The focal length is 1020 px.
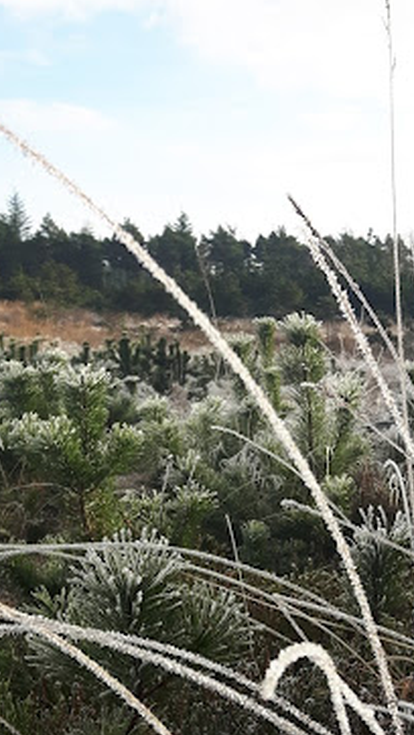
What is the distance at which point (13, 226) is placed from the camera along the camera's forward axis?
38.0 meters

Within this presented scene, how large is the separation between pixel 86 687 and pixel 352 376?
2.82 m

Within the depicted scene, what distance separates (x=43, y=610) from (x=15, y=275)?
3221 centimetres

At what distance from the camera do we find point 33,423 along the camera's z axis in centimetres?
420

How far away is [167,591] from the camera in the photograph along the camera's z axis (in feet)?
7.24

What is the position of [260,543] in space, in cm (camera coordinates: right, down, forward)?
(24, 78, 447)

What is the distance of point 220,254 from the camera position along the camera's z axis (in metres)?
30.7

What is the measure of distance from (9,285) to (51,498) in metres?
29.4

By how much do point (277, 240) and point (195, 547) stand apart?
27.4 m

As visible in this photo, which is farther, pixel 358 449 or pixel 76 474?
pixel 358 449

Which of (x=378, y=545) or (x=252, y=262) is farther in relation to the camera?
(x=252, y=262)

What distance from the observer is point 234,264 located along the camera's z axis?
30357 mm

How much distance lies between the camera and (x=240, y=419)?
18.2ft

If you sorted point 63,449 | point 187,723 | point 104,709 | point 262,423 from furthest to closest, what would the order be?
point 262,423 → point 63,449 → point 187,723 → point 104,709

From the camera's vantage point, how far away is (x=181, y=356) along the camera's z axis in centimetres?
1332

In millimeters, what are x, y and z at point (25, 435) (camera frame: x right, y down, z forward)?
(-741, 280, 4183)

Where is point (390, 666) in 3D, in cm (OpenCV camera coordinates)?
(52, 85, 281)

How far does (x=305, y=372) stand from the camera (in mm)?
5307

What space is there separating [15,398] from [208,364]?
5.27 m

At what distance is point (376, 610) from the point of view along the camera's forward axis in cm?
301

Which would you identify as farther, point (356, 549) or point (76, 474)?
point (76, 474)

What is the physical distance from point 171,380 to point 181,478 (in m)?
7.87

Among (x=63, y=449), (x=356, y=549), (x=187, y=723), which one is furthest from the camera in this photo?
(x=63, y=449)
